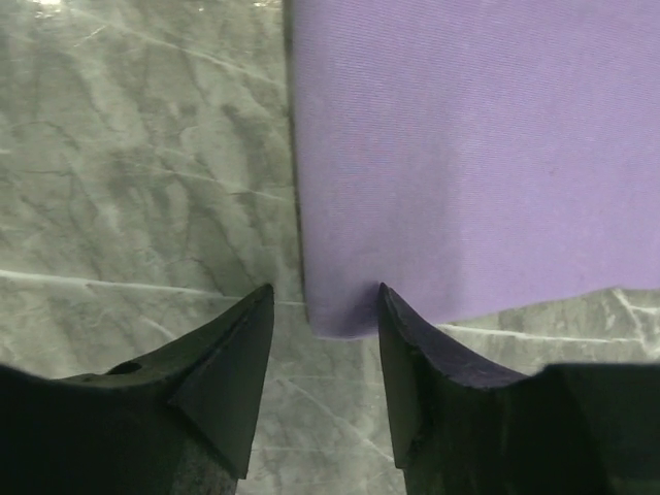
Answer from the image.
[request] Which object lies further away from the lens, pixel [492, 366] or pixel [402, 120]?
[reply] I'd go with pixel [402, 120].
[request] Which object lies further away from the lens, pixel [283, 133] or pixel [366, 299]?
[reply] I'd go with pixel [366, 299].
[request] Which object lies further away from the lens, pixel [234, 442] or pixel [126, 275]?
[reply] I'd go with pixel [126, 275].
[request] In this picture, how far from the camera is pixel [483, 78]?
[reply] Looks like 14.2 centimetres.
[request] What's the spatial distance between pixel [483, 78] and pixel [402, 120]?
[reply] I'd say 3.3 centimetres.
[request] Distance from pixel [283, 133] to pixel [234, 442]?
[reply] Estimated: 9.1 centimetres.
